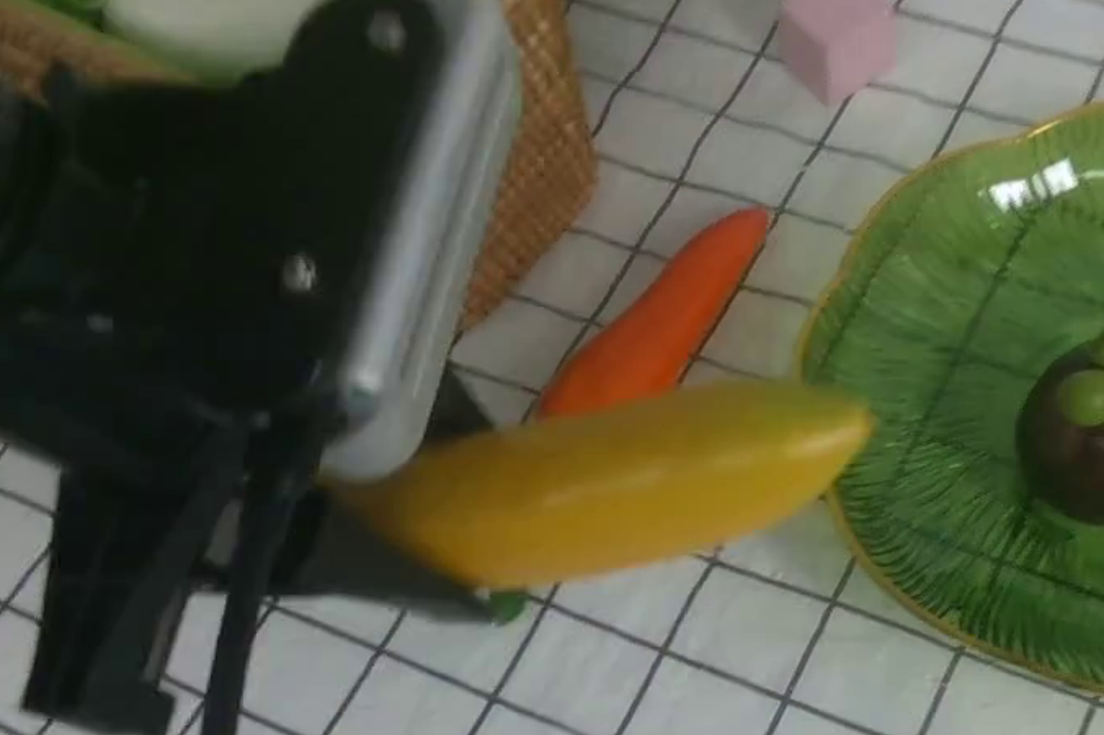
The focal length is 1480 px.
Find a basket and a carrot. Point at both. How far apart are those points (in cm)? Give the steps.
Basket: pixel (2, 26), depth ~ 53.8 cm
Carrot: pixel (632, 361), depth ~ 54.7 cm
Gap in the image plane ~ 25.6 cm
Depth gap = 54.7 - 53.8 = 0.9 cm
Total distance = sqrt(gap in the image plane**2 + depth gap**2) = sqrt(25.6**2 + 0.9**2) = 25.6 cm
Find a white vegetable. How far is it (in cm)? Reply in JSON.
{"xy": [211, 18], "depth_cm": 58.0}
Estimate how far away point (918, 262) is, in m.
0.57
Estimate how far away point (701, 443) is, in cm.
32.4
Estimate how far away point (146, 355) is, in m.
0.26
